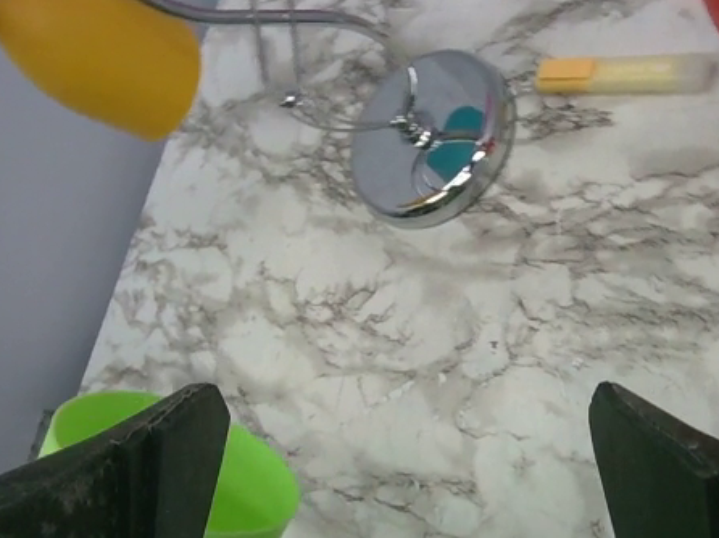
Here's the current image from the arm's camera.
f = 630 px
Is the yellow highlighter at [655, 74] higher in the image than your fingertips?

yes

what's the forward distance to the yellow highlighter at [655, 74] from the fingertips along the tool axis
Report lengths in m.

0.296

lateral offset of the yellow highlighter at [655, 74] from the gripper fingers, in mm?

152 to the right

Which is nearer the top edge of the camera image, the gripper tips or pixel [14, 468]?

the gripper tips

